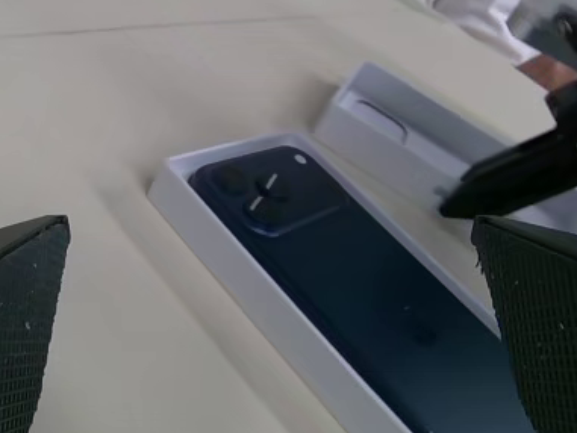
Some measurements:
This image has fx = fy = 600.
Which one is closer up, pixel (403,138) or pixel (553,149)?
Pixel (553,149).
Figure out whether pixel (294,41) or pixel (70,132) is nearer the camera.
Pixel (70,132).
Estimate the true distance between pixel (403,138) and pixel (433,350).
195 mm.
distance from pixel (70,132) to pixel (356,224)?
127 mm.
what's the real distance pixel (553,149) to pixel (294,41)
198 mm.
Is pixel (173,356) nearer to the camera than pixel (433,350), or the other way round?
Pixel (173,356).
